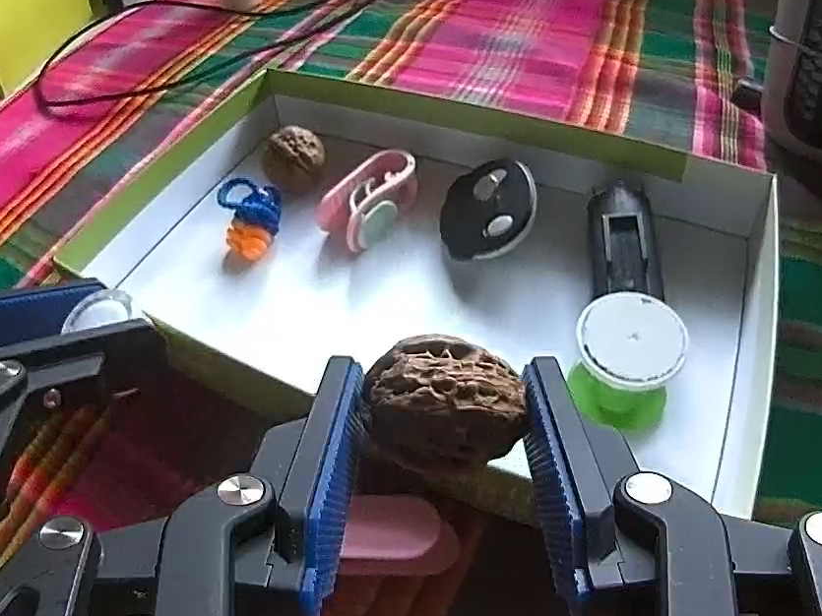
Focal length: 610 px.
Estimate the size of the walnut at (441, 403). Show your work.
Real size ≈ 3.0 cm
Edge pixels: (362, 403), (524, 403)
Apparent size = 524 − 362 = 162 px
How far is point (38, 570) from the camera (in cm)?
5.6
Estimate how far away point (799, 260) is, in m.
0.23
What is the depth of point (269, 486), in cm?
8.0
